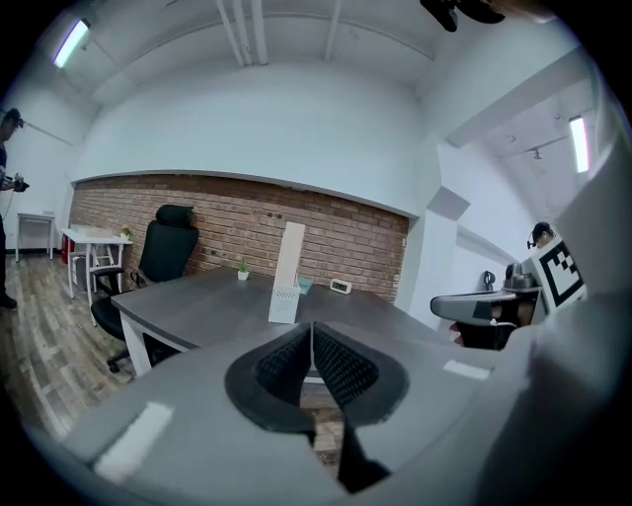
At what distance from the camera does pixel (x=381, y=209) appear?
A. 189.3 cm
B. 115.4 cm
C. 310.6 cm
B
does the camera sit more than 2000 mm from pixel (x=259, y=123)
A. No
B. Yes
A
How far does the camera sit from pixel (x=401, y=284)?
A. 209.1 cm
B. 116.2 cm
B
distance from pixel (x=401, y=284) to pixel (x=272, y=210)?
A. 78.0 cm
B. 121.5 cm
B
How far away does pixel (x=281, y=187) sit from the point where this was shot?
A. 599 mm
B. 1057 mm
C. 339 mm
B
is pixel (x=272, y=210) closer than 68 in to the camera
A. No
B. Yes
B
